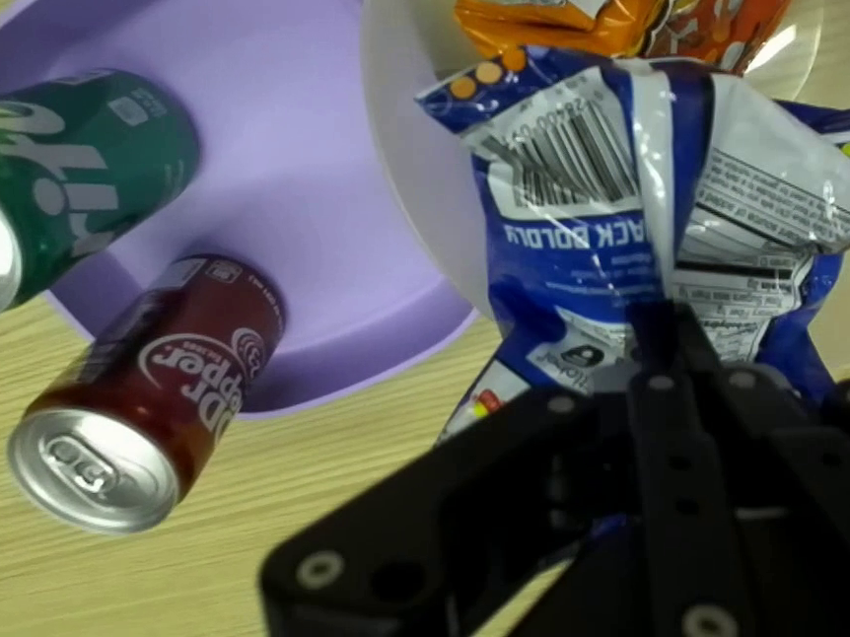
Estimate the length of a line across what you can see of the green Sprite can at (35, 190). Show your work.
Real size ≈ 5.9 cm
Edge pixels: (8, 94), (60, 276)
Size in pixels = sqrt((60 - 8)^2 + (276 - 94)^2) = 189 px
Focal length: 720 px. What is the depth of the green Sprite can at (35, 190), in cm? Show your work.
Distance from the camera = focal length * real size / size in pixels = 720 * 5.9 / 189 = 22.5 cm
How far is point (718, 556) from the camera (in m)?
0.08
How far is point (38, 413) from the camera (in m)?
0.22
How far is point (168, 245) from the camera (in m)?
0.31
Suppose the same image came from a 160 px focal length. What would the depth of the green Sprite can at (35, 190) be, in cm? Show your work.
Distance from the camera = focal length * real size / size in pixels = 160 * 5.9 / 189 = 5.0 cm
